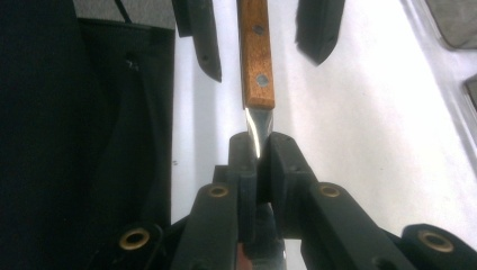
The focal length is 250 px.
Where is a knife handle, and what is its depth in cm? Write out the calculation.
Location: (255, 52)
Opposite edges: (241, 55), (270, 54)
Size in the image = sqrt((270 - 241)^2 + (55 - 54)^2) = 29 px
Physical size ≈ 1.1 cm
Distance from the camera = focal length * physical size / size in the image = 250 * 1.1 / 29 = 9.5 cm
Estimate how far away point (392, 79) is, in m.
0.198
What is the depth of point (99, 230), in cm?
14.4
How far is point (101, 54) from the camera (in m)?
0.244
